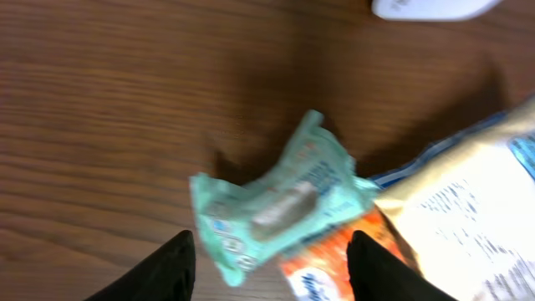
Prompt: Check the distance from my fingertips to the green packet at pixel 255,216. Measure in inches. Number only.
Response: 2.7

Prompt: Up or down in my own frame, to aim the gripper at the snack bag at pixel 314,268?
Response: down

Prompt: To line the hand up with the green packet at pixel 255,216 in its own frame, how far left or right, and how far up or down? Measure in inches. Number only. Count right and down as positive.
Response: -0.3, 1.4

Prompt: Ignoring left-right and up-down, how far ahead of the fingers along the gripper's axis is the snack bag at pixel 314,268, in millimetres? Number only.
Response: 49

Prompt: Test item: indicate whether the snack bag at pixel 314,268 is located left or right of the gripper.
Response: right

